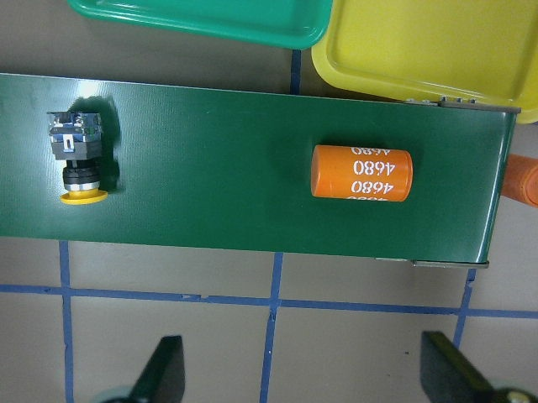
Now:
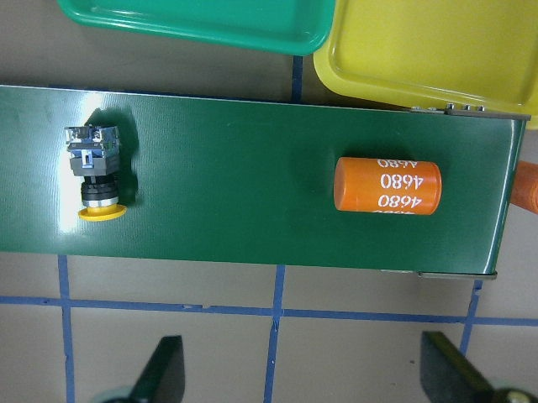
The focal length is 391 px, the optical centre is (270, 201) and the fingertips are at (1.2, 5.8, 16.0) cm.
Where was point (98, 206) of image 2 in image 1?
[79, 189]
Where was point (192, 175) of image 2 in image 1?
[173, 162]
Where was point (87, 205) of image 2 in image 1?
[69, 189]
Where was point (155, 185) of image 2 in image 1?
[136, 172]
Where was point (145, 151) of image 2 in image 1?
[127, 138]
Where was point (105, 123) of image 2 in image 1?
[87, 110]
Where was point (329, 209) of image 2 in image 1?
[306, 196]
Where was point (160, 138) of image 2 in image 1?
[141, 125]
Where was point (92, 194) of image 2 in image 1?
[74, 178]
